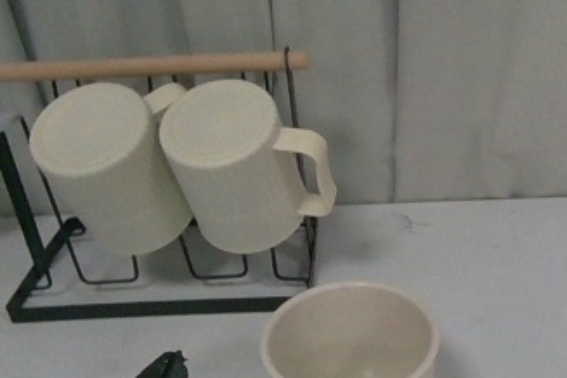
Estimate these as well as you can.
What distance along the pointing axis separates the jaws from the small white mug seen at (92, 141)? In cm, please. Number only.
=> 29.2
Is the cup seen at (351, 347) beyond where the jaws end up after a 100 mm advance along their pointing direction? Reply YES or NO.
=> YES
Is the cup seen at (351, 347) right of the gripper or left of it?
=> left
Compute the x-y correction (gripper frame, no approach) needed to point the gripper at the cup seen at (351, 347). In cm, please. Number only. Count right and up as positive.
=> [-2.9, -21.8]
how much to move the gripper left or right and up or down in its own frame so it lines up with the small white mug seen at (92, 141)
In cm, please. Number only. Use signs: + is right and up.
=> [-18.0, -10.3]
